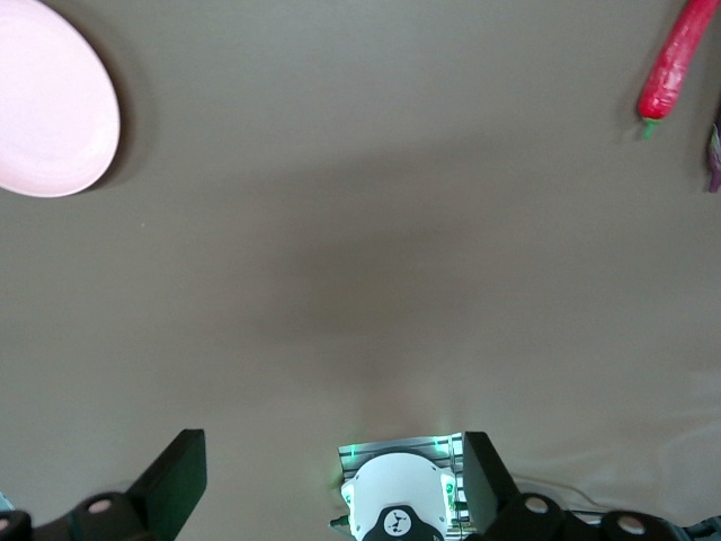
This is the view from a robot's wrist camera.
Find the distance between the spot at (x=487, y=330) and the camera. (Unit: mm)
589 millimeters, roughly.
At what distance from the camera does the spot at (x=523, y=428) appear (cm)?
Its depth is about 66.7 centimeters.
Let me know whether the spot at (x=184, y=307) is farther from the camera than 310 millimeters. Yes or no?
yes
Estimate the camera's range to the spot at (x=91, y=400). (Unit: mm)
The camera is 638 millimeters from the spot at (x=91, y=400).
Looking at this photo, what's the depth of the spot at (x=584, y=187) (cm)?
50.5 centimeters, roughly.
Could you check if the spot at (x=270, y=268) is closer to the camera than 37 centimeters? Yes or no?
no
